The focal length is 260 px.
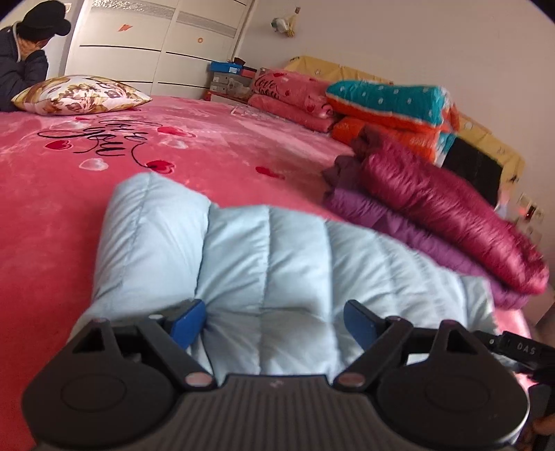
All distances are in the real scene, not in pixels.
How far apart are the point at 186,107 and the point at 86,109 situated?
42.4 centimetres

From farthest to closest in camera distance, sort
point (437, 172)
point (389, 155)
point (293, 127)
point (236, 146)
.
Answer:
point (293, 127), point (236, 146), point (437, 172), point (389, 155)

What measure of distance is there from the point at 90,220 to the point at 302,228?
185 mm

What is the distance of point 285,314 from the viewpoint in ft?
0.441

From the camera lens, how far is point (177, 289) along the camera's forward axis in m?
0.125

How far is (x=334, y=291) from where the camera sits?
0.513 ft

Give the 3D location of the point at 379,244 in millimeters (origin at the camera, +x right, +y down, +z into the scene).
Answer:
(86, 1, 203)

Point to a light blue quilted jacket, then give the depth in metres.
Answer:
(264, 250), 0.162 metres

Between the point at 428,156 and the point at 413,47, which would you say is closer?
the point at 428,156

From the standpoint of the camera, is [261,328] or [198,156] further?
[198,156]

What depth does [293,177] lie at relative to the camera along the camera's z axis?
1.507ft

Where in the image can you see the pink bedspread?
(173, 149)

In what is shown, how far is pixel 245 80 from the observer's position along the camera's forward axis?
1.839 meters

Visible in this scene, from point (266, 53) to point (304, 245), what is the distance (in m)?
2.331

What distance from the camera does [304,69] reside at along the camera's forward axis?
5.340 feet

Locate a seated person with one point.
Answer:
[24,52]

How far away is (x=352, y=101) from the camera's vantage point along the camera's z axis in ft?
3.551

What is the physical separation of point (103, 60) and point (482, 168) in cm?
245.3

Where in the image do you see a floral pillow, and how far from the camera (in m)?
(80, 95), 0.403 m

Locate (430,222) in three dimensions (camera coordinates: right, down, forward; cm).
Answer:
(22.3, -2.9, 32.5)

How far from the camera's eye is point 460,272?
13.42 inches
